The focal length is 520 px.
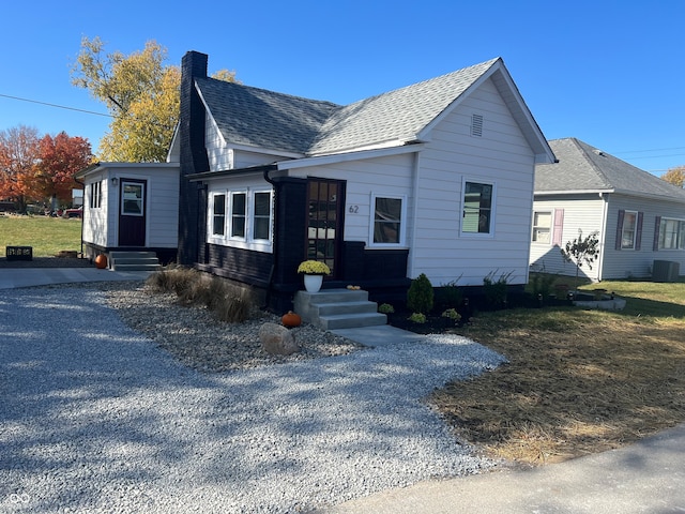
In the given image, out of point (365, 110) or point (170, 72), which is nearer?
point (365, 110)

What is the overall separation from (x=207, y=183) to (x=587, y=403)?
31.4 feet

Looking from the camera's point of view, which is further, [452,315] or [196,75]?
[196,75]

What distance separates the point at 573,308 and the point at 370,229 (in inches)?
206

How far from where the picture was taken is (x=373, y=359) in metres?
6.64

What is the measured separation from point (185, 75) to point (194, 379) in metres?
11.1

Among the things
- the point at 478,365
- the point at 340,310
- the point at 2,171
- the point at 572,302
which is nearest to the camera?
the point at 478,365

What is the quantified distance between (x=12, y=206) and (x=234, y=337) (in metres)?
62.8

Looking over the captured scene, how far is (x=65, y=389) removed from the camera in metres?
5.13

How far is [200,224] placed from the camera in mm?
12805

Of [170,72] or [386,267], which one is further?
[170,72]

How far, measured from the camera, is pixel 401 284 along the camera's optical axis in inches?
412

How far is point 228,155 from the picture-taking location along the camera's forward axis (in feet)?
39.8

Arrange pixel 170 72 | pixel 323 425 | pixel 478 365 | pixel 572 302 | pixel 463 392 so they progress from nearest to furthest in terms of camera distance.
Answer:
pixel 323 425 < pixel 463 392 < pixel 478 365 < pixel 572 302 < pixel 170 72

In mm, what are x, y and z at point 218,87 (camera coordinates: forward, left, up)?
(13844, 3307, 4539)

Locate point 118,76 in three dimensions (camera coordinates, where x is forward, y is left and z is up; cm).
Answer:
(3353, 1453, 1169)

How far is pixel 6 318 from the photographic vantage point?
8219mm

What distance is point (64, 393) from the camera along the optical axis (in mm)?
5004

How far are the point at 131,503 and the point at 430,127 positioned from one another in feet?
28.6

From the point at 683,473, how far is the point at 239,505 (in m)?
3.30

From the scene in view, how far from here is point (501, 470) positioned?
12.7ft

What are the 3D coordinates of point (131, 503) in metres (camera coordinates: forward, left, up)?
(3.17, 1.29, -1.51)

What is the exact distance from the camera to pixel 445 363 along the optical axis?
659cm
